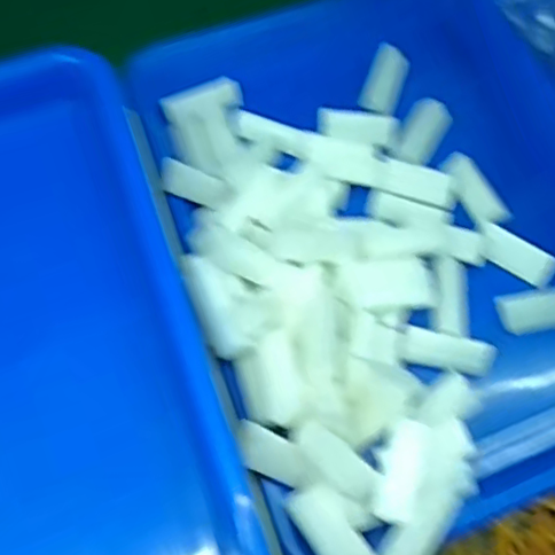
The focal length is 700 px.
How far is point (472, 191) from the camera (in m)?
0.42
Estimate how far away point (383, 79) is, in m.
0.46
